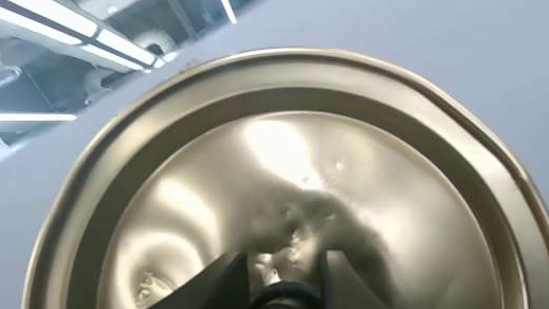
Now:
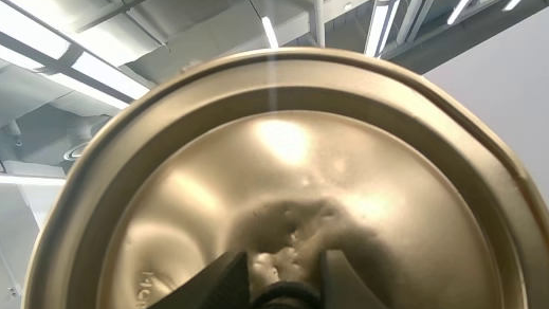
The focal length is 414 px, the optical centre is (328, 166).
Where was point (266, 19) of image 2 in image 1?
out of view
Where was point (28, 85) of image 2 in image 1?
out of view
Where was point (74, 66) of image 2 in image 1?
out of view
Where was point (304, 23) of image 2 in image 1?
out of view
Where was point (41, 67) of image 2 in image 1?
out of view
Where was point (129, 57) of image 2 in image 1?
out of view
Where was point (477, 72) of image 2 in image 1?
out of view
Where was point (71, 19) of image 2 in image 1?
out of view
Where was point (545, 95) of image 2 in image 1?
out of view
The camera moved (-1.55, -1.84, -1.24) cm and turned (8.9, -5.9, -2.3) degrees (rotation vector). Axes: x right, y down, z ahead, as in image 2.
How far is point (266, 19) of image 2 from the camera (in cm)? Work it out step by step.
In image 1: out of view, so can't triangulate
Depth ≈ 53.4 cm
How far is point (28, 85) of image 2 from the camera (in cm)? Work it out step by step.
In image 1: out of view, so can't triangulate
Depth ≈ 50.4 cm
